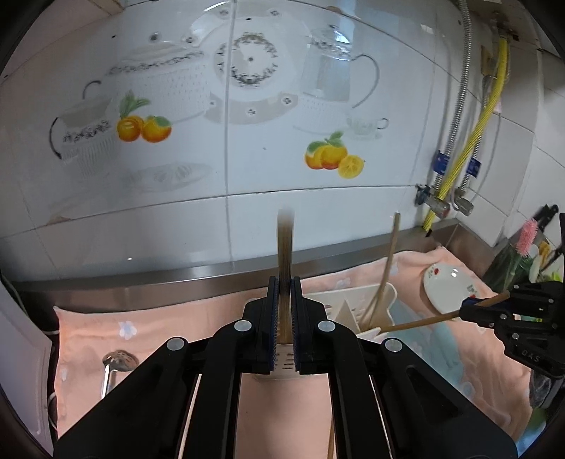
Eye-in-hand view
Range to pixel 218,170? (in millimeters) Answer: That's 239mm.
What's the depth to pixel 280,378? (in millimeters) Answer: The depth is 273mm.
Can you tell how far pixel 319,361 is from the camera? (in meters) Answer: 0.063m or so.
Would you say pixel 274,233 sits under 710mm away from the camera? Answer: yes
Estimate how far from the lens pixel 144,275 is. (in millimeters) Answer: 274mm.
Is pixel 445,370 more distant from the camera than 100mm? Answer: yes
